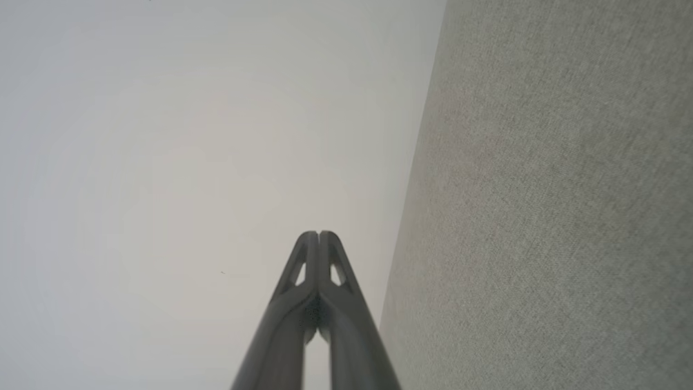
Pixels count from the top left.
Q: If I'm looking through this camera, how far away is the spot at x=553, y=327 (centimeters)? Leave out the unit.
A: 17.8
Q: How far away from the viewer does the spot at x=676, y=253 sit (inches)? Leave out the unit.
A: 4.8
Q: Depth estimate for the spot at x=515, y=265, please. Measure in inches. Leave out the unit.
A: 8.1
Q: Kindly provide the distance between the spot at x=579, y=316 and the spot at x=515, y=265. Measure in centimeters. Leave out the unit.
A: 4.6
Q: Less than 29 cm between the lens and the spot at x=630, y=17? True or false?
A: true
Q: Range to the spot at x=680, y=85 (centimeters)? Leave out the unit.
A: 11.6
